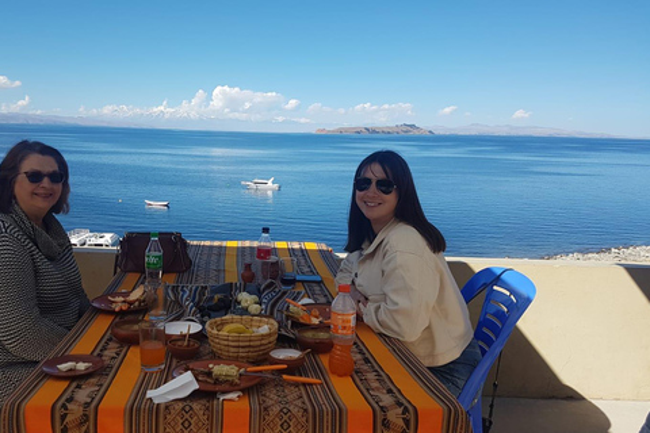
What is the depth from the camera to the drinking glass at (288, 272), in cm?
293.6
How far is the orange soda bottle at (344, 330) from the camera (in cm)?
181.2
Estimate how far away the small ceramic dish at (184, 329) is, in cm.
212.7
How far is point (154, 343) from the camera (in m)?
1.76
